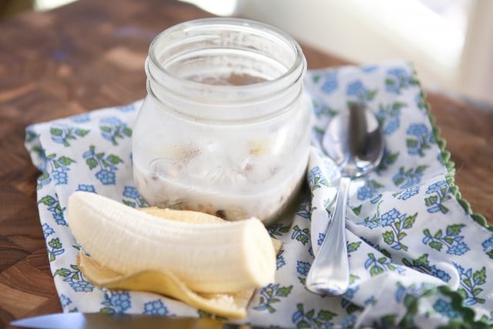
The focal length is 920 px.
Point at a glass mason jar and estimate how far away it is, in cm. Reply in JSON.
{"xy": [223, 120], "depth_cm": 46.8}
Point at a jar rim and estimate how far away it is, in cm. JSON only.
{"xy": [231, 24], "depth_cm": 52.6}
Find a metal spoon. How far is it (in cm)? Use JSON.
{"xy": [352, 162], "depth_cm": 55.8}
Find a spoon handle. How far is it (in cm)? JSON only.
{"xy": [332, 253], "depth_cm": 46.3}
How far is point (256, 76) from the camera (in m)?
0.539
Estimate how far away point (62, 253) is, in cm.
47.5
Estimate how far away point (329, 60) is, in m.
0.676
